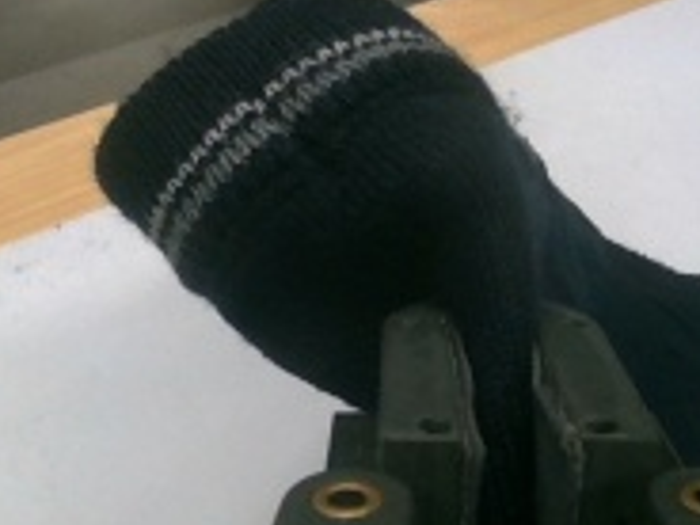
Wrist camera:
> what depth is pixel (28, 17) at
Maybe 167 cm.
> From where this photo was taken, how far away is pixel (583, 420)?
Depth: 8 cm.
> How far does pixel (595, 176) lie from the point of view of this shot?
Looks like 34 cm.
> Depth to pixel (138, 492), please.
Roughly 24 cm.
> Tell me the distance from the camera to pixel (272, 74).
Roughly 10 cm from the viewpoint.
> whats closer to the camera pixel (564, 450) or pixel (150, 408)
It looks like pixel (564, 450) is nearer.
